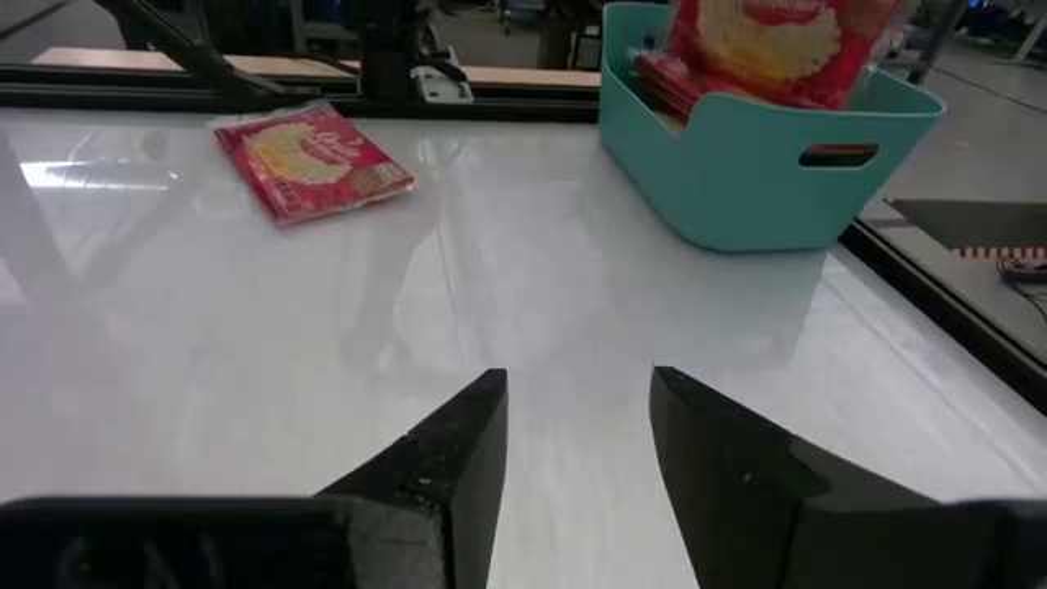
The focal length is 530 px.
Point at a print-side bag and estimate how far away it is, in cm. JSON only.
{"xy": [787, 48], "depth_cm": 38.1}
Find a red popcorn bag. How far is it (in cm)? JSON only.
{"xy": [314, 170], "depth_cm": 39.9}
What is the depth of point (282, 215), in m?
0.354
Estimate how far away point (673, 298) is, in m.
0.352
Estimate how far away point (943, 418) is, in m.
0.298
